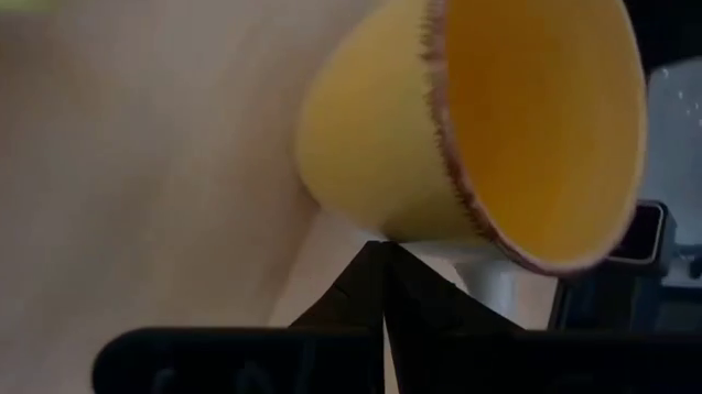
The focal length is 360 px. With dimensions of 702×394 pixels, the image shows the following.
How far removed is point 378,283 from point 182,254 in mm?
84

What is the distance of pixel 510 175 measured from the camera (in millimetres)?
133

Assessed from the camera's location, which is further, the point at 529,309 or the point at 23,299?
the point at 529,309

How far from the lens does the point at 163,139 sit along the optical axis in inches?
4.96

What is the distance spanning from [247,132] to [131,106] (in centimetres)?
4.0

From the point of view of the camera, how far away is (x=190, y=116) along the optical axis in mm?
131

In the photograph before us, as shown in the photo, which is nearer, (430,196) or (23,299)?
(430,196)

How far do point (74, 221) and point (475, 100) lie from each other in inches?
5.76

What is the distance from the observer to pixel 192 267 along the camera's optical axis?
12.9cm

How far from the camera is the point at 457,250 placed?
0.293ft

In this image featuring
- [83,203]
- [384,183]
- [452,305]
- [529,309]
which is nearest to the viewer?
[452,305]

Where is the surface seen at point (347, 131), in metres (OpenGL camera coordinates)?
(-0.001, 0.018, -0.100)

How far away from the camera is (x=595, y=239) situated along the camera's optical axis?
0.332ft

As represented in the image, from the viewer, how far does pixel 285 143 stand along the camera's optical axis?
149 mm

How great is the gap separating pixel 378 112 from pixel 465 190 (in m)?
0.029

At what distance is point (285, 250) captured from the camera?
0.147 meters

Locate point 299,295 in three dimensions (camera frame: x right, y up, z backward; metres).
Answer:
(-0.022, -0.041, -0.150)

